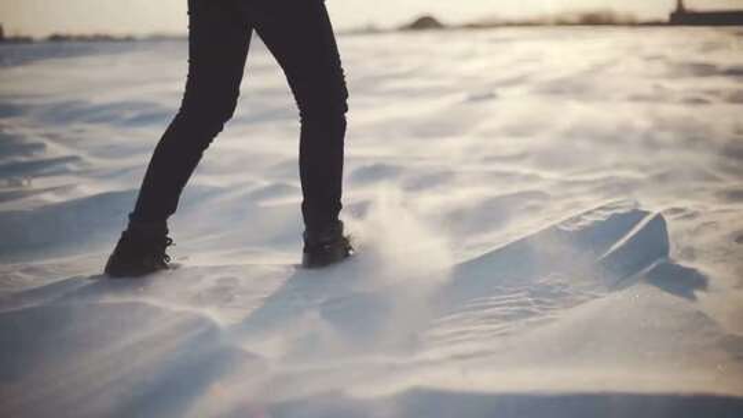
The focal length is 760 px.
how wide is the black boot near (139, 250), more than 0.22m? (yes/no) no
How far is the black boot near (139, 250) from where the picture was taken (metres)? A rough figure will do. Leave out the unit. 1.9
